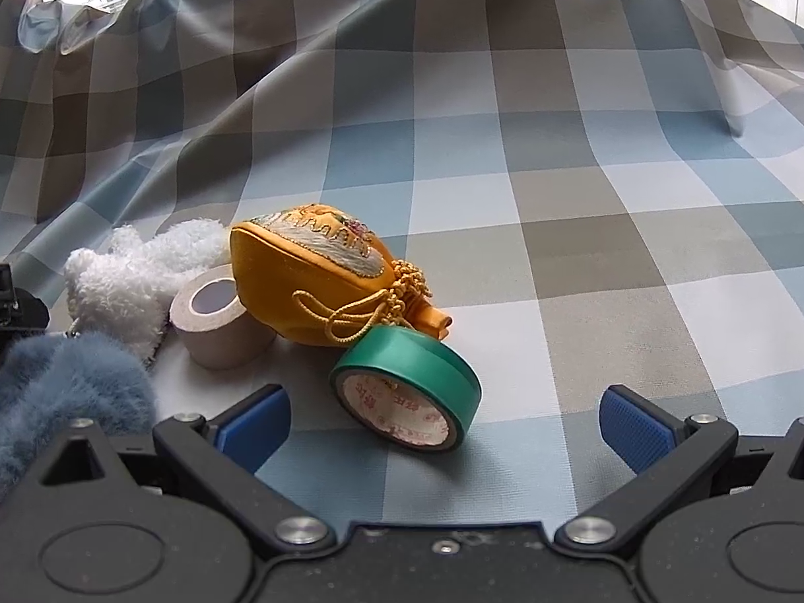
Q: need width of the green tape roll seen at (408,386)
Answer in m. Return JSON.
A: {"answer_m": 0.043}
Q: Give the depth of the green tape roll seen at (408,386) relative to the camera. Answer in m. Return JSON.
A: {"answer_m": 0.137}
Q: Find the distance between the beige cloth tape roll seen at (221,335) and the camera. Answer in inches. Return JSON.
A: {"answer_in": 7.5}
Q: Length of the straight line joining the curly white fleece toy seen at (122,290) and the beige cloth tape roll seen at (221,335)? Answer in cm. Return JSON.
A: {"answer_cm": 5.8}
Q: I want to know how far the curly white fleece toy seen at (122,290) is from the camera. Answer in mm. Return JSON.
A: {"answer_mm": 192}
